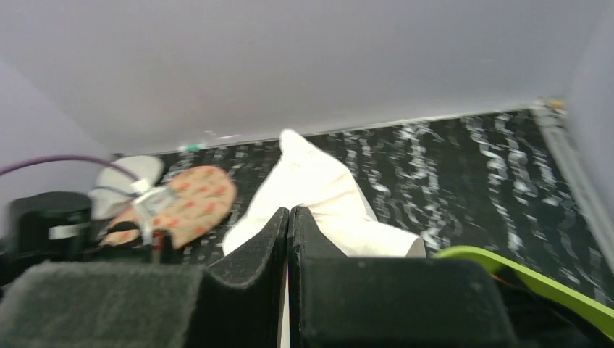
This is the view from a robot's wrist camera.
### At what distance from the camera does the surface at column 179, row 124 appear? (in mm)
Close to 841 millimeters.

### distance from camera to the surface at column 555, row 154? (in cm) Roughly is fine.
About 57 centimeters.

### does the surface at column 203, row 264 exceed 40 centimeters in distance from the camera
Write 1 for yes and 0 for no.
1

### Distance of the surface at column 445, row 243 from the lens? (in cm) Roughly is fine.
Estimated at 52 centimeters.

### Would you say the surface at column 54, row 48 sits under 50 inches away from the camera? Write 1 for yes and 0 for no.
1

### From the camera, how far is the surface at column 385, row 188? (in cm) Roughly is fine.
Around 62 centimeters.

